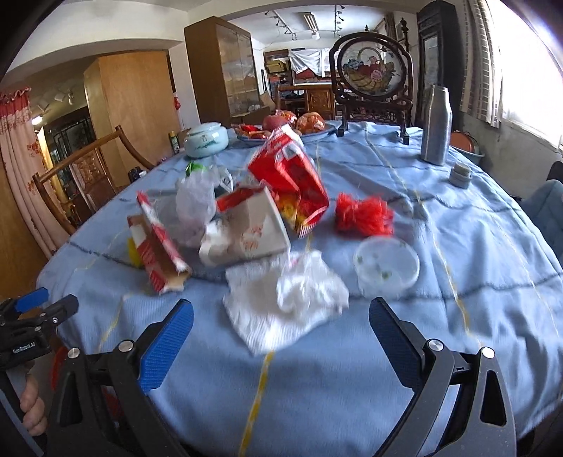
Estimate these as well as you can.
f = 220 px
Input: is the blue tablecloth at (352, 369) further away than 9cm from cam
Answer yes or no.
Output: Yes
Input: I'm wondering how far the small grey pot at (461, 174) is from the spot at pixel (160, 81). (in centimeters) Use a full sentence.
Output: The 3D distance between the spot at pixel (160, 81) and the small grey pot at (461, 174) comes to 285.8cm.
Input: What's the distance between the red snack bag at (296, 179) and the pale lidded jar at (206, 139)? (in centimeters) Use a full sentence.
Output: In the real scene, the red snack bag at (296, 179) and the pale lidded jar at (206, 139) are separated by 44.2cm, point to point.
